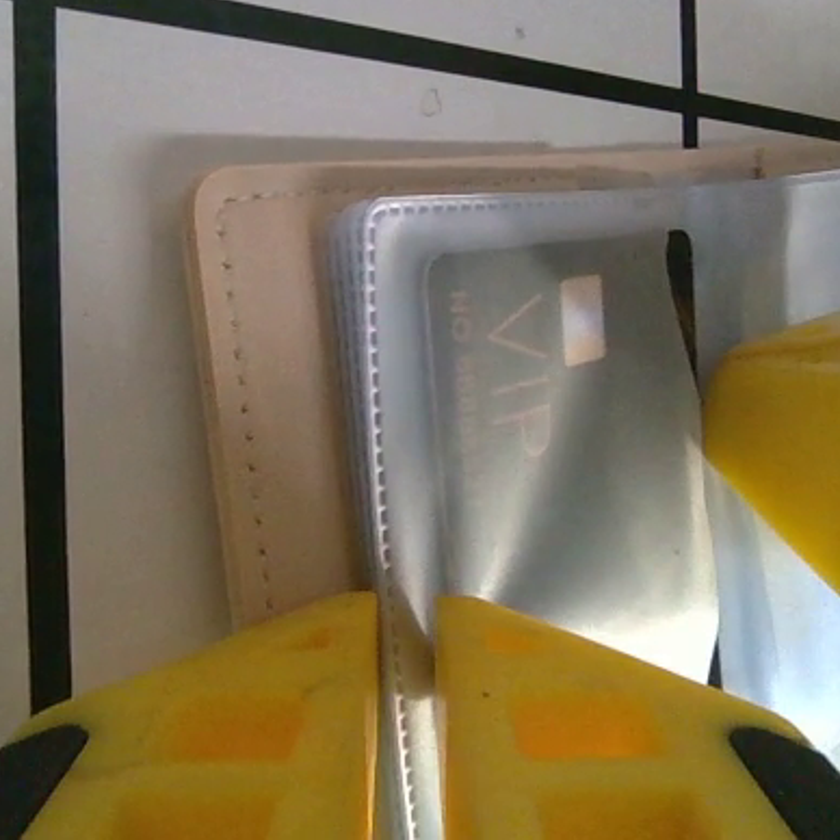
Prompt: To blur out the silver card near x=557, y=451 for privacy, which half of the image can stay sharp, right or left?
Response: left

Prompt: Suppose the card holder near x=269, y=408 moved straight down the image without any sideways drift. Would it end up in the left half of the frame?
Response: yes

